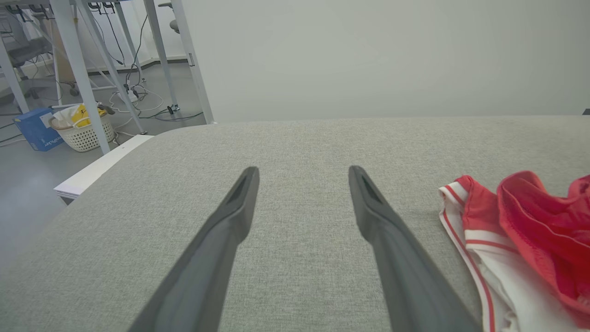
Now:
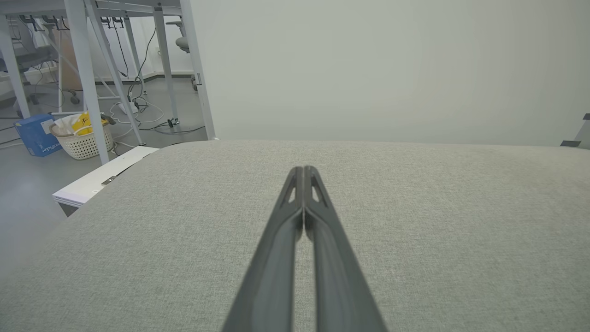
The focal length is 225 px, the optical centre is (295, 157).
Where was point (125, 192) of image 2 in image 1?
[115, 185]
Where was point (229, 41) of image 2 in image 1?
[220, 14]
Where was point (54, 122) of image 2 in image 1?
[53, 116]
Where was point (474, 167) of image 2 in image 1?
[495, 140]
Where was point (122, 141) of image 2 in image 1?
[124, 130]
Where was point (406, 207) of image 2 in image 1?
[422, 188]
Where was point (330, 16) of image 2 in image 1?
out of view
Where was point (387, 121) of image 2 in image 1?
[395, 95]
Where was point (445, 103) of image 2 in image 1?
[458, 71]
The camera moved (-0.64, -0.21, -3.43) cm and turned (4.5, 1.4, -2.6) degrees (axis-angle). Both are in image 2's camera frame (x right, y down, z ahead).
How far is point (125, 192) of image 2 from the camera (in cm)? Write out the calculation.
Match in image 1: (115, 185)
Lens distortion: small
With the camera's turn undone = (115, 185) rotated by (-4.5, -1.4, 2.6) degrees = (102, 195)
Parallax in x = 102 − 125 = -23 px
Pixels from centre = 102 − 295 = -193 px
Depth = (focal length × move right − pixels from centre × move ahead) ÷ parallax = (225 × (-0.64) − (-193) × (-3.43)) ÷ (-23) = (-144 − 661.99) ÷ (-23) = -805.99 ÷ (-23) = 35.0 cm
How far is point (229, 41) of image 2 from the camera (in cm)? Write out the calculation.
Match in image 1: (220, 14)
Lens distortion: small
With the camera's turn undone = (220, 14) rotated by (-4.5, -1.4, 2.6) degrees = (223, 33)
Parallax in y = 33 − 41 = -8 px, too small to triangulate
Depth by eye ≈ 62.3 cm
